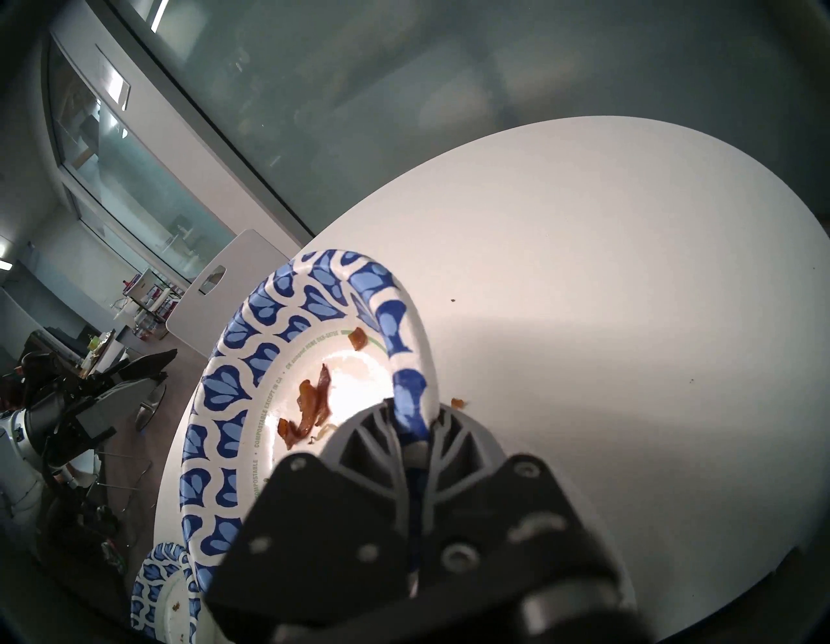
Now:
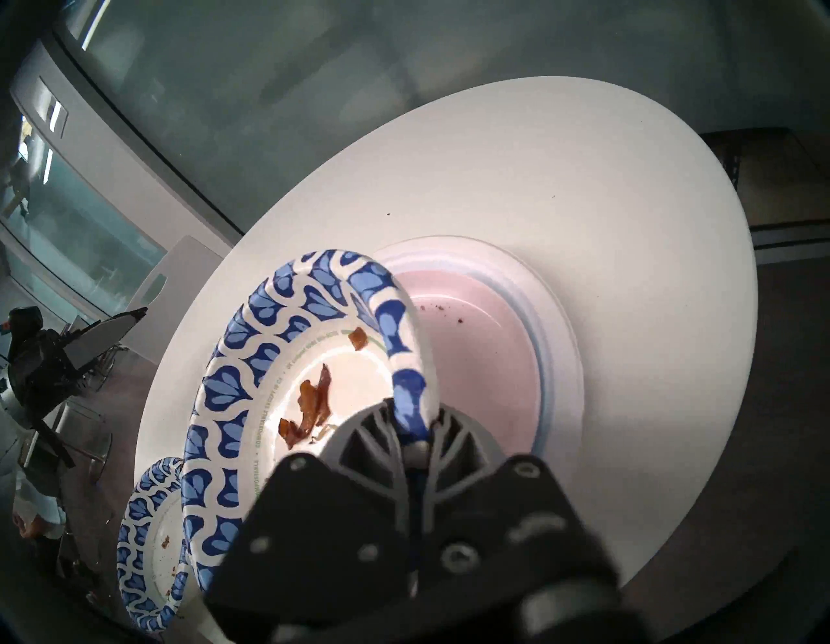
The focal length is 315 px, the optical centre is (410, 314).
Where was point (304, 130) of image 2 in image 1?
[377, 132]
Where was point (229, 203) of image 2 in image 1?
[295, 196]
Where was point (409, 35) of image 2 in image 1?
[509, 34]
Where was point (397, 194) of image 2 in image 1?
[470, 266]
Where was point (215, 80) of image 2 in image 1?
[282, 69]
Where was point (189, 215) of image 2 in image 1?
[254, 204]
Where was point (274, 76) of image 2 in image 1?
[346, 69]
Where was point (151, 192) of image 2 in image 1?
[217, 176]
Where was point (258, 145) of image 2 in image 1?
[327, 143]
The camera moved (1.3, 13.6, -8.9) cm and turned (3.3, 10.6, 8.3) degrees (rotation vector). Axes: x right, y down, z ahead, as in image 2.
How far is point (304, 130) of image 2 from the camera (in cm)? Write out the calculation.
Same point in image 1: (377, 132)
Lens distortion: too large to triangulate
Depth ~ 86.0 cm
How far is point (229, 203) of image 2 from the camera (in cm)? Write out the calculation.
Same point in image 1: (295, 196)
Lens distortion: too large to triangulate
Depth ~ 117.5 cm
